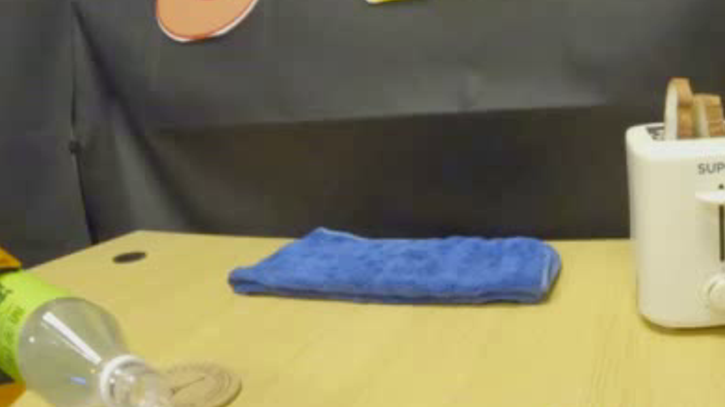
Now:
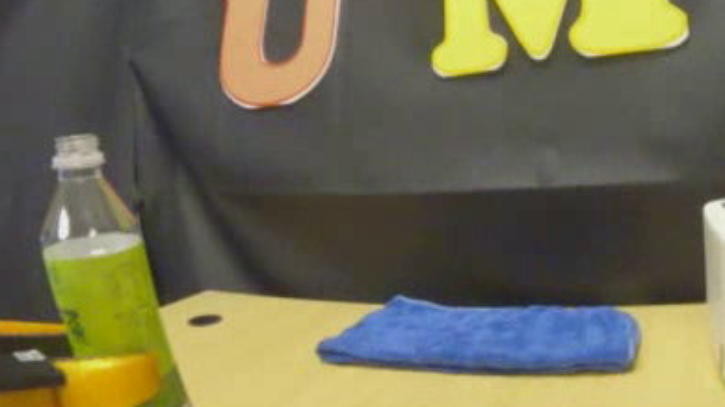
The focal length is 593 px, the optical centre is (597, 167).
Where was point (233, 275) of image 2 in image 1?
[161, 211]
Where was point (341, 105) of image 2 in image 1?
[269, 33]
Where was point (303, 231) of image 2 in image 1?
[230, 166]
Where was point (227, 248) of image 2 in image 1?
[157, 183]
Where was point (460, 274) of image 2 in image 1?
[380, 206]
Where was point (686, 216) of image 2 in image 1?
[611, 144]
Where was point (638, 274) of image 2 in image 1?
[560, 204]
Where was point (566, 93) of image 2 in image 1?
[492, 18]
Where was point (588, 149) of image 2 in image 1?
[511, 75]
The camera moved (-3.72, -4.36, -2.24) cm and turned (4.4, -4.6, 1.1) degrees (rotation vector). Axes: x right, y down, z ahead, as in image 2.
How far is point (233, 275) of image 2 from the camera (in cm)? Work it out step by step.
In image 1: (161, 211)
Lens distortion: too large to triangulate
Estimated depth: about 90.5 cm
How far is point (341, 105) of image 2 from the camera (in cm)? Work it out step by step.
In image 1: (269, 33)
Lens distortion: too large to triangulate
Estimated depth: about 82.3 cm
